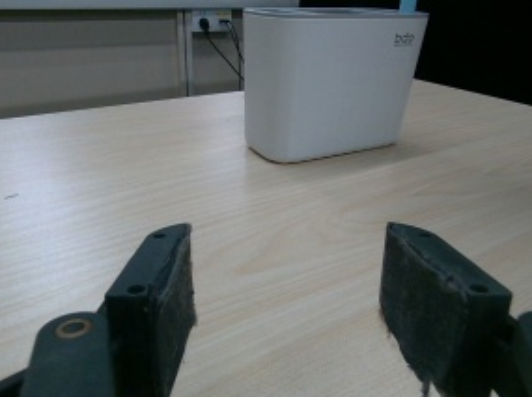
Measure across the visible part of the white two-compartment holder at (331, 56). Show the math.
Actual size ≈ 14.3 cm
Edge pixels: (245, 84), (409, 84)
Size in the image = 409 - 245 = 164 px
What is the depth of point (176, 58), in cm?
163.6
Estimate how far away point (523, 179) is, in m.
0.330
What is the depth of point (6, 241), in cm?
22.8
